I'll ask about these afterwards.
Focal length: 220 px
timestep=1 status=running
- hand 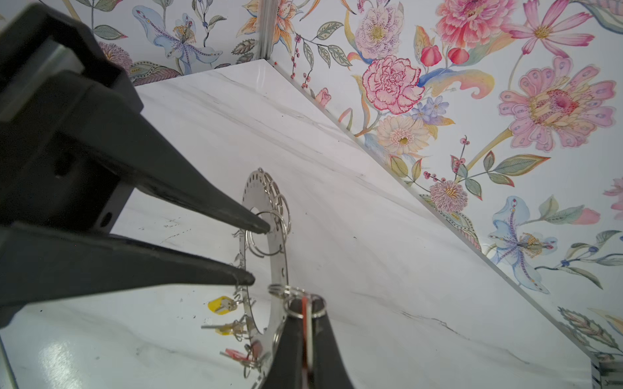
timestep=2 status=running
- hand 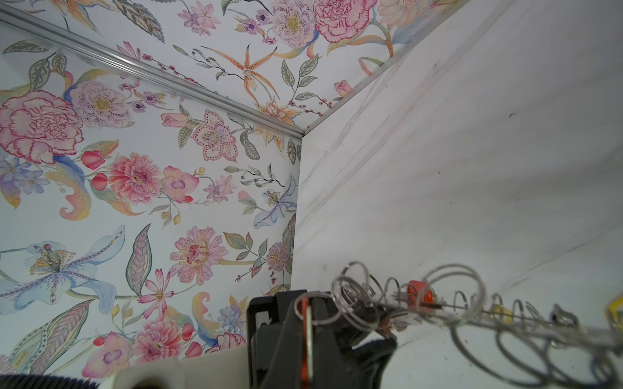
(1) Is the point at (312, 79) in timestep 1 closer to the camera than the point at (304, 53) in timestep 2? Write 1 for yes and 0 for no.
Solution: 0
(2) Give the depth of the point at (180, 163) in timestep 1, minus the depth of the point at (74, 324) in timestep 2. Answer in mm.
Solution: -397
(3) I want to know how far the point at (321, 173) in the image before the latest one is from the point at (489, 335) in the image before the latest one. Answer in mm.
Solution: 462
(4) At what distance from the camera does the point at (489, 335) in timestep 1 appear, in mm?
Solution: 463
